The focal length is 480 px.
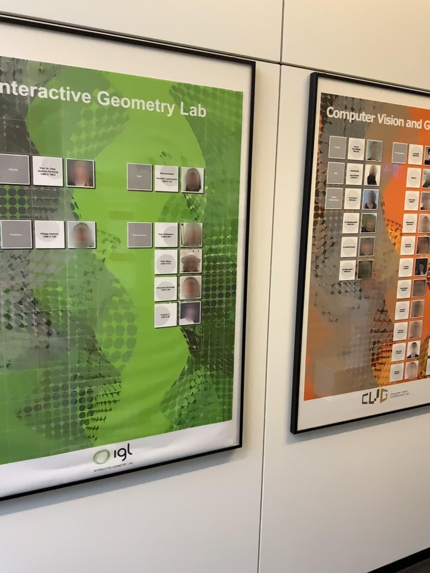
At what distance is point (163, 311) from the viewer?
149 centimetres

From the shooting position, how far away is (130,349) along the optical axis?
147 centimetres

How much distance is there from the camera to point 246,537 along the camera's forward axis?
1804 millimetres

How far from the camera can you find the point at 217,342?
5.23ft

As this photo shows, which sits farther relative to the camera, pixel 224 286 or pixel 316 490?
pixel 316 490

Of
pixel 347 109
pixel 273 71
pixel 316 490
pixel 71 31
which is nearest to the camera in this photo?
pixel 71 31

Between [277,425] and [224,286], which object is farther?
[277,425]

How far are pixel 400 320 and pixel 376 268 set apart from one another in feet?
0.85

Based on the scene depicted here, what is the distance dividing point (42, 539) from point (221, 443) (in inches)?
24.9

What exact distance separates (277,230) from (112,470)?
0.95 meters

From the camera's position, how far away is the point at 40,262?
1.31 meters

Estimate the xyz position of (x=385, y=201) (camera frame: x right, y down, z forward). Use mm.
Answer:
(656, -302, 1832)

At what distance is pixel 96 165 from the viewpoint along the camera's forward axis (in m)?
1.34

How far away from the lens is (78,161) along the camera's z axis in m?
1.32

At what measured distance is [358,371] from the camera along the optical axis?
6.27 feet

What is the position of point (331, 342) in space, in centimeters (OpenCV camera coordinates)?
(45, 24, 182)

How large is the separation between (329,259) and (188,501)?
998 millimetres

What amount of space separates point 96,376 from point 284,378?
27.7 inches

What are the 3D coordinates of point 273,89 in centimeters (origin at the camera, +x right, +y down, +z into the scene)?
(19, -63, 157)

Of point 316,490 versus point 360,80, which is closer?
point 360,80

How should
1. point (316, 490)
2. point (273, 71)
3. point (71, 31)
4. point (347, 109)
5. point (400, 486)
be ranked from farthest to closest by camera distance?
point (400, 486) → point (316, 490) → point (347, 109) → point (273, 71) → point (71, 31)

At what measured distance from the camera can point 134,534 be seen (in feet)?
5.25

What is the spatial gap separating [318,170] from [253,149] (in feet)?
0.86
